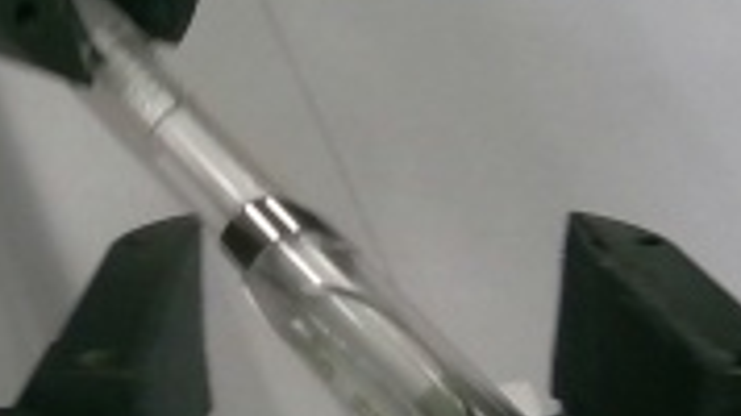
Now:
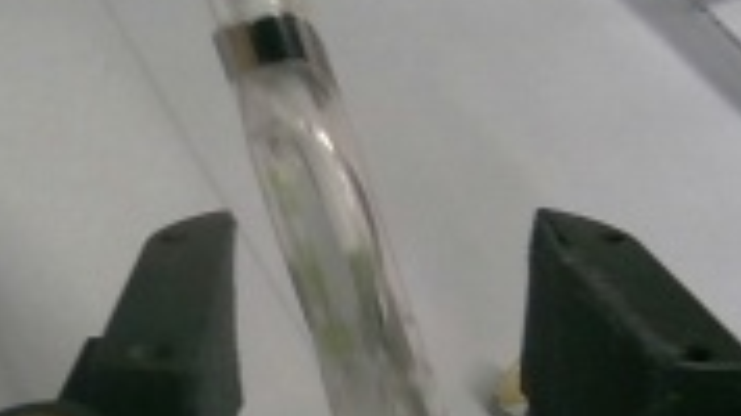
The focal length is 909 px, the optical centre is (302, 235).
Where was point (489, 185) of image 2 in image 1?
[592, 141]
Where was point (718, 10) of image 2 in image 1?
out of view
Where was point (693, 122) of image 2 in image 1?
out of view
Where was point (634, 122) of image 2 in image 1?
out of view
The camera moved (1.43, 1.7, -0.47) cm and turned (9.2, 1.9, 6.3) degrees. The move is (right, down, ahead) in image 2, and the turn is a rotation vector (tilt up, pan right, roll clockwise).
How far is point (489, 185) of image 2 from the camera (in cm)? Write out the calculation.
Match in image 1: (592, 141)
Lens distortion: small
Without the rotation = (592, 141) rotated by (-9.2, -1.9, -6.3) degrees = (554, 258)
Parallax in y = 258 − 185 = 73 px
Pixels from centre = 258 − 235 = 23 px
Depth = (focal length × move down − pixels from centre × move ahead) ÷ parallax = (909 × 1.7 − 23 × (-0.47)) ÷ 73 = (1545.3 − (-10.81)) ÷ 73 = 1556.11 ÷ 73 = 21.3 cm
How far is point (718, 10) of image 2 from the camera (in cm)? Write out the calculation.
Match in image 1: out of view, so can't triangulate
Estimated depth ≈ 26.7 cm
